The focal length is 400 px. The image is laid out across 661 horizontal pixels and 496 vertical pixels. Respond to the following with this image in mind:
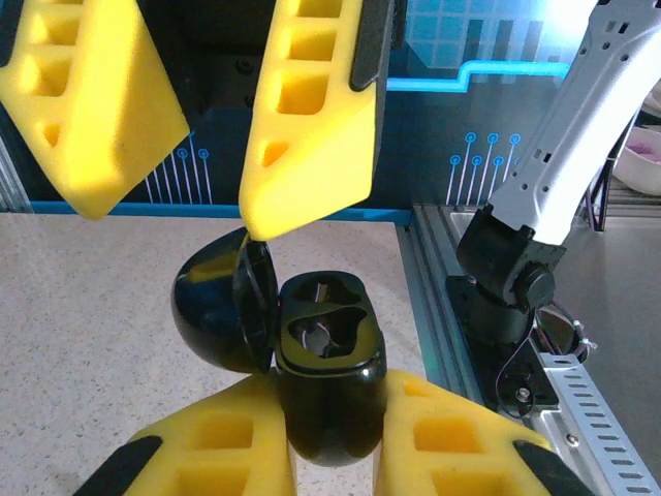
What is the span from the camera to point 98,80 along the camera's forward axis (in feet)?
0.31

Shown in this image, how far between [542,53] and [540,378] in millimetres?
468

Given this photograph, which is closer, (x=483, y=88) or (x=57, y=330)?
(x=57, y=330)

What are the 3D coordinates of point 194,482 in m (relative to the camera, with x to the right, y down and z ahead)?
(-0.019, 0.033, 0.056)

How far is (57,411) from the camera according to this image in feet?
1.23

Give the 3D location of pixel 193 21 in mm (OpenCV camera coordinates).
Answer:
(-45, -75, 132)

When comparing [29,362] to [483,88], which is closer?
[29,362]

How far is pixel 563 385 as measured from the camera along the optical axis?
40.2 centimetres

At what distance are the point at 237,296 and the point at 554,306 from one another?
1.696ft

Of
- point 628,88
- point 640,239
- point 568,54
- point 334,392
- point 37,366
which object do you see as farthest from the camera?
point 640,239

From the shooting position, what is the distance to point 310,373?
0.212 ft

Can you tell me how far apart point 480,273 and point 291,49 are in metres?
0.34

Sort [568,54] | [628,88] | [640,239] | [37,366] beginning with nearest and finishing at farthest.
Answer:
[628,88]
[37,366]
[568,54]
[640,239]

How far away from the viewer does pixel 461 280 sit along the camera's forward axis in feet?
1.75

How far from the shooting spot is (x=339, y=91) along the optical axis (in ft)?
0.27

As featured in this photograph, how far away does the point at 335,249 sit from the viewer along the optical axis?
606 millimetres

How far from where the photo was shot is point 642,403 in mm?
393

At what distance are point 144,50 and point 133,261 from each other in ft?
1.70

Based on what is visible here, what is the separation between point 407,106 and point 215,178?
34.7cm

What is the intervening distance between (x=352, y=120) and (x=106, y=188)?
65 mm

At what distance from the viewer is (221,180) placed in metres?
0.71

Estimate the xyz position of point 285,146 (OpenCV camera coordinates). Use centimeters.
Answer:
(-0.9, -2.1, 8.2)

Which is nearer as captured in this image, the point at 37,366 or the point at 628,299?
the point at 37,366
